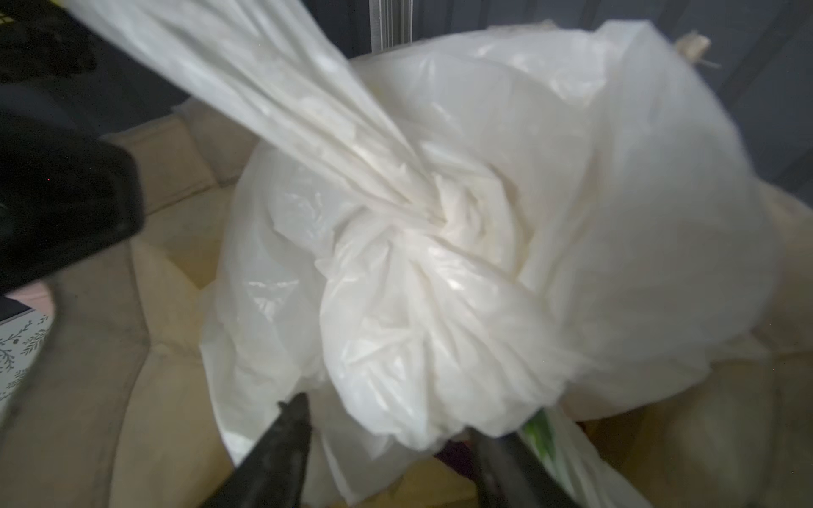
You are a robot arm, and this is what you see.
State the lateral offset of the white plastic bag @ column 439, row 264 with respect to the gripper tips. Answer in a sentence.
The lateral shift required before the jaws line up with the white plastic bag @ column 439, row 264 is 12 millimeters right.
